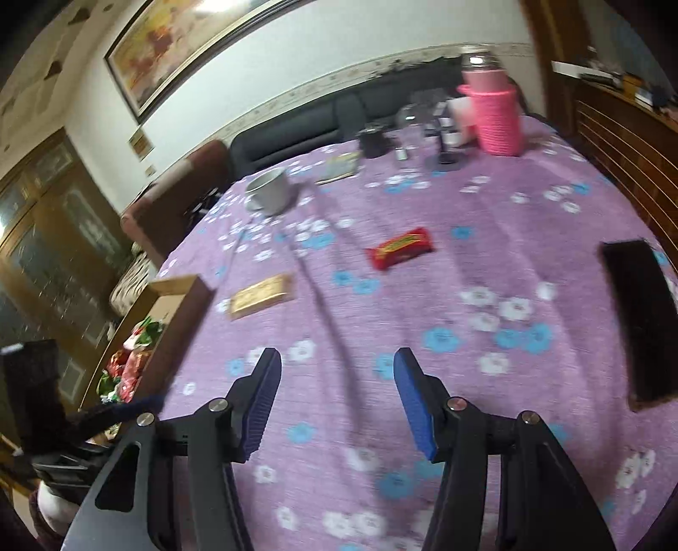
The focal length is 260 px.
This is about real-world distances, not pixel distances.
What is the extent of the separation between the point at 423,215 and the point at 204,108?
6.826ft

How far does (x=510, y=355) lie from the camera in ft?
0.497

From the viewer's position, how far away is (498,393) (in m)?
0.139

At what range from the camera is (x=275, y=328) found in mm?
263

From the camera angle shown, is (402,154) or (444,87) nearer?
(402,154)

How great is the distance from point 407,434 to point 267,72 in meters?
1.941

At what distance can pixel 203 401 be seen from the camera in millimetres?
229

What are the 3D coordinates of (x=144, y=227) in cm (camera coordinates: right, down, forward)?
(-107.9, -32.3, 113.3)

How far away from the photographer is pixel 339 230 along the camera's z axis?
0.330 metres

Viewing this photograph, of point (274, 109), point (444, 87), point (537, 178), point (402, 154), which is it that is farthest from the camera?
point (274, 109)

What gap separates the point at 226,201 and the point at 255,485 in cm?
68.3

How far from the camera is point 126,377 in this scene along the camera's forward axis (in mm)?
264

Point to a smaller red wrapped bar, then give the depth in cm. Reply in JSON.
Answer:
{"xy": [401, 248], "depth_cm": 24.6}

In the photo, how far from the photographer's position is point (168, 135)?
65.46 inches

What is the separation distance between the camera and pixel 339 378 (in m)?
0.197

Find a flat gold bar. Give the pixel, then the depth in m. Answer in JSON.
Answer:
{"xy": [260, 296], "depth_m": 0.291}

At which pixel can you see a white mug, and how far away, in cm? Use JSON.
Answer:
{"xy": [271, 193], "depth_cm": 42.2}

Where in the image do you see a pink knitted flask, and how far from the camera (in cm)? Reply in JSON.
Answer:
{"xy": [495, 118], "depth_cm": 27.3}

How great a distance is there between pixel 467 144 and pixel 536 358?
39.2cm

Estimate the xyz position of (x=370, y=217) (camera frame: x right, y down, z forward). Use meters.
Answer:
(0.041, -0.088, 0.328)

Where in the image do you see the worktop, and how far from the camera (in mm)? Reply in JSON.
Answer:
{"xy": [487, 263], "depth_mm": 211}

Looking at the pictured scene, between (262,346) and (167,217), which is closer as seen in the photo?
(262,346)
